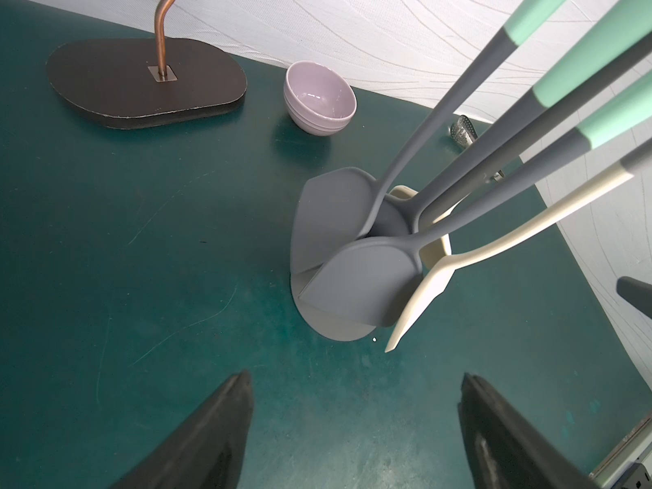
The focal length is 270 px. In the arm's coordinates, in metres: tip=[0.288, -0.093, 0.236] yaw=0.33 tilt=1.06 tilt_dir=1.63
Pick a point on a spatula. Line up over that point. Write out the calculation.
Spatula: pixel (368, 269)
Going straight down, the gripper lands at: (256, 402)
Error right in the picture ≈ 0.040 m
Error up in the picture ≈ 0.076 m
Picture right, in the arm's axes = (cos(yaw), sin(yaw)) = (cos(0.33), sin(0.33)) = (0.946, 0.324)
Picture up, in the arm's axes = (-sin(yaw), cos(yaw)) = (-0.324, 0.946)
Move = error right * picture right + error up * picture up = 0.040 * (0.946, 0.324) + 0.076 * (-0.324, 0.946) = (0.013, 0.085) m
Goal = tip + move = (0.288, -0.093) + (0.013, 0.085) = (0.301, -0.008) m
Distance to move = sqrt(0.013^2 + 0.085^2) = 0.086 m
Lined up already (within 0.02 m)? 0.086 >= 0.02, so no
